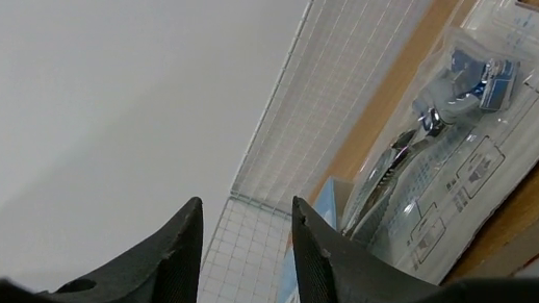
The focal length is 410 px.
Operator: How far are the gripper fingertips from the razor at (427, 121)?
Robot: 2.8 inches.
